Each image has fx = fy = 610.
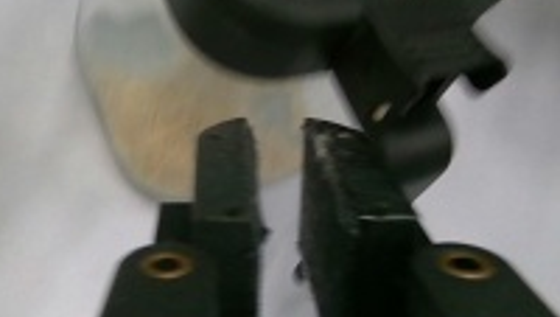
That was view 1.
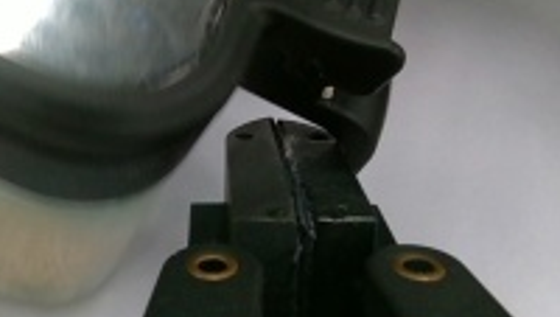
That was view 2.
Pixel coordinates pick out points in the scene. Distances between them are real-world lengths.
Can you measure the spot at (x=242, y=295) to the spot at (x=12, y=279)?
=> 81 mm.
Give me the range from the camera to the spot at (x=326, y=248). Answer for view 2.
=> 82 mm.
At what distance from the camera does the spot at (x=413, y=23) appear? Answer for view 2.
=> 216 mm.
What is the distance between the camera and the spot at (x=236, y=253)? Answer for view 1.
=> 79 mm.
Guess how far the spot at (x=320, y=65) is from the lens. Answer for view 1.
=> 103 mm.
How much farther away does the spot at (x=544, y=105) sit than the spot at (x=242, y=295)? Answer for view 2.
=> 156 mm.
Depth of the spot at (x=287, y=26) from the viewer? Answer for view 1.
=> 109 mm.
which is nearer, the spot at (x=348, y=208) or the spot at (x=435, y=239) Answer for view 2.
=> The spot at (x=348, y=208).
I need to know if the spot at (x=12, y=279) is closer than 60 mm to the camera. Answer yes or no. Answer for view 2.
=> No.
